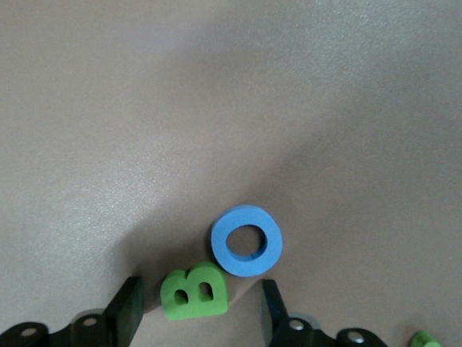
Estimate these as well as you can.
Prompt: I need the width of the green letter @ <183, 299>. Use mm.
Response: 32 millimetres

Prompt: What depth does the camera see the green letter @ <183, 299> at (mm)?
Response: 152 millimetres

